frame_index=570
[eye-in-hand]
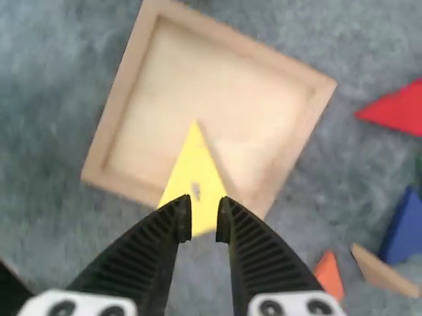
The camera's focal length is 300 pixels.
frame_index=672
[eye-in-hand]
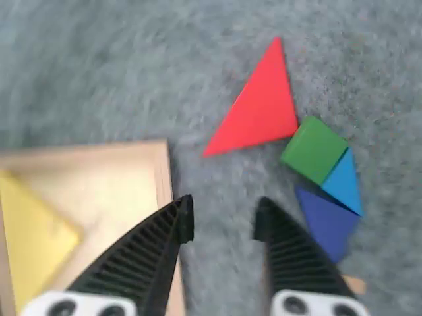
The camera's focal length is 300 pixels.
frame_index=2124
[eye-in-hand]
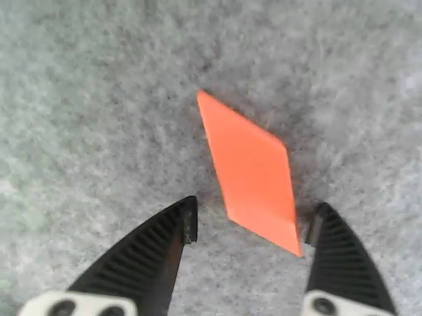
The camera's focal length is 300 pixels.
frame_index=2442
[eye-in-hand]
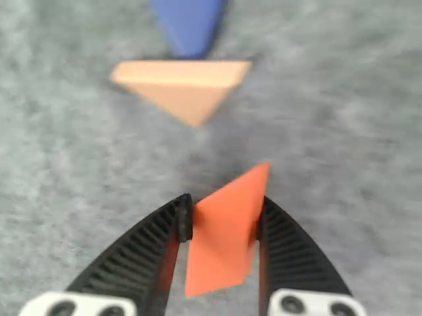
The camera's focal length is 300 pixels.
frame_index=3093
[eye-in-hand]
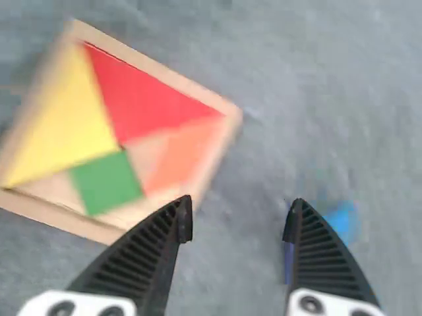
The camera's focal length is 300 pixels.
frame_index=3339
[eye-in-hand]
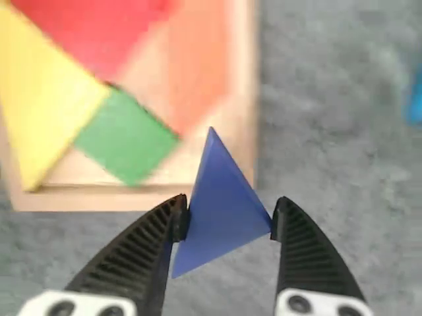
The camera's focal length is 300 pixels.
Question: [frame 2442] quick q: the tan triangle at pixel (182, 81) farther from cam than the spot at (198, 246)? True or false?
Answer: false

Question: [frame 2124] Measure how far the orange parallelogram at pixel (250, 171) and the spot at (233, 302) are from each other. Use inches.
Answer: Around 2.9 inches, point to point.

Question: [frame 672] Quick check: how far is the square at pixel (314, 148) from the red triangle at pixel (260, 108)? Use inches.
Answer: It's about 1.8 inches.

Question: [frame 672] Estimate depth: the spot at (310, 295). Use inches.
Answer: Around 2.9 inches.

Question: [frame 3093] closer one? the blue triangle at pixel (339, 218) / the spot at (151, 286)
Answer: The spot at (151, 286) is closest.

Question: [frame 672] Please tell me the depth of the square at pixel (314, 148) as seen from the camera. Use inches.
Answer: Maybe 8.0 inches.

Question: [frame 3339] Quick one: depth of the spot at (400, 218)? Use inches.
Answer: Roughly 6.3 inches.

